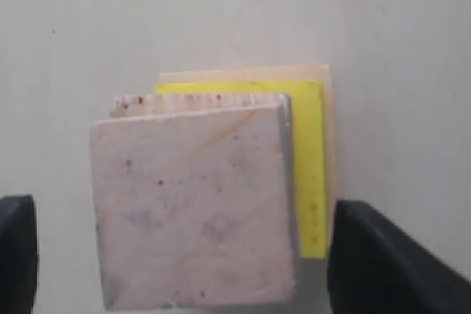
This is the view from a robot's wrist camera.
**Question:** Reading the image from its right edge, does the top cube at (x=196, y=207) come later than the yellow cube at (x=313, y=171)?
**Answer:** yes

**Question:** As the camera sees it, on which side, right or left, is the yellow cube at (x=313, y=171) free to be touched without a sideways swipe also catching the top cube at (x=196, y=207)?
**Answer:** right

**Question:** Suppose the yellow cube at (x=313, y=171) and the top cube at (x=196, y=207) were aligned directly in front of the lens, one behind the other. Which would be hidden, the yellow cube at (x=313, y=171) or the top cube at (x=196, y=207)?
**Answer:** the yellow cube

